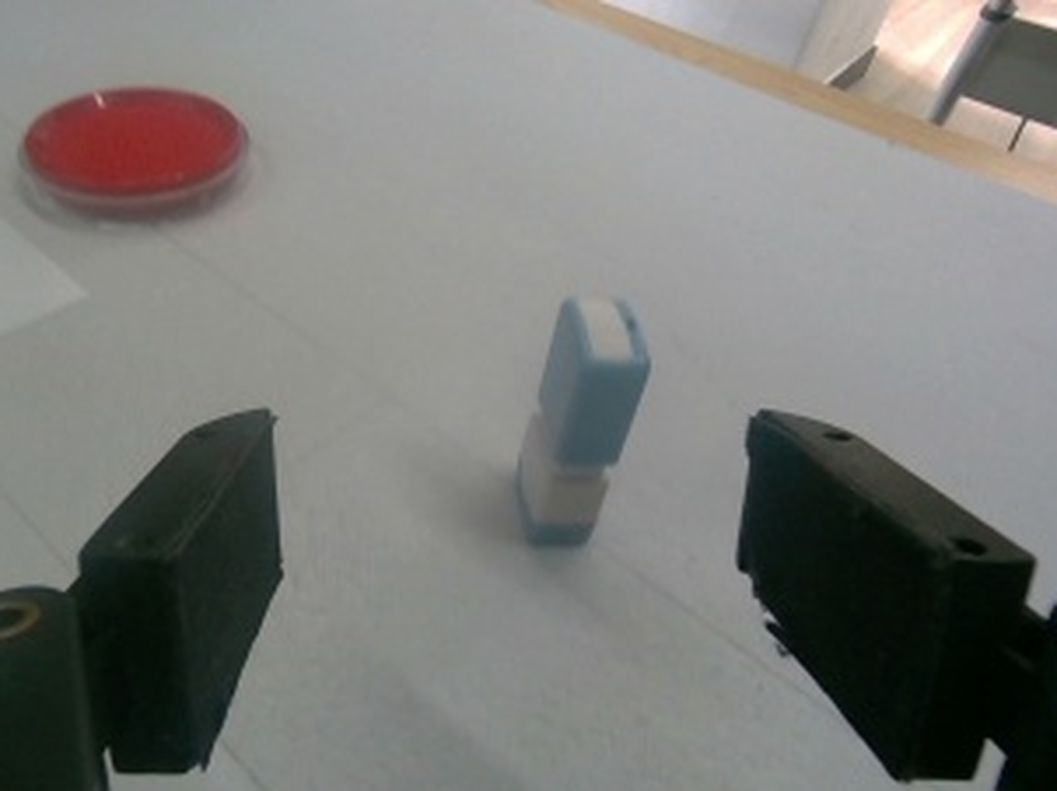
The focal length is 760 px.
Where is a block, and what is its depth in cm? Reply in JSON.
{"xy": [596, 372], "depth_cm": 15.0}
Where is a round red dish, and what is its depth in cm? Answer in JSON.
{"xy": [131, 148], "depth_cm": 27.7}
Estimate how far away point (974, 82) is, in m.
1.465
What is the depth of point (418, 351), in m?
0.235
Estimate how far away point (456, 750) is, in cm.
15.5
